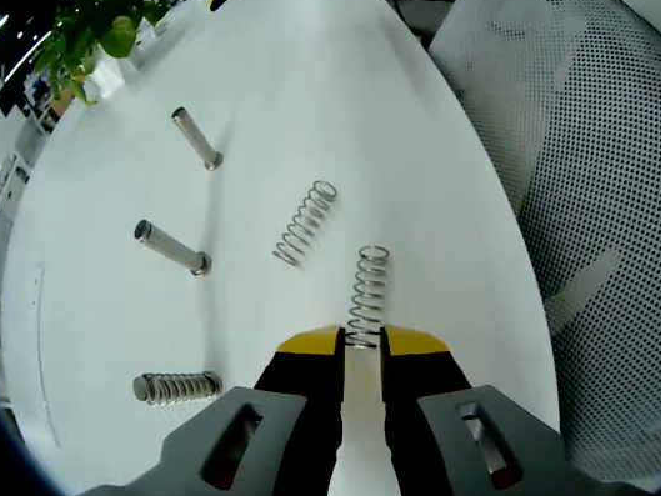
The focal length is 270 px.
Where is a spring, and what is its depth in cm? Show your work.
Pixel: (315, 205)
Endpoints: (284, 260), (328, 184)
Size in pixels = √((328 - 284)² + (260 - 184)²) = 88 px
True size ≈ 5.6 cm
Depth = focal length × true size / size in pixels = 270 × 5.6 / 88 = 17.2 cm
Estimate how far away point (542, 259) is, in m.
0.15
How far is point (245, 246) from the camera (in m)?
0.16
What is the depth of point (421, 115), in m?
0.20
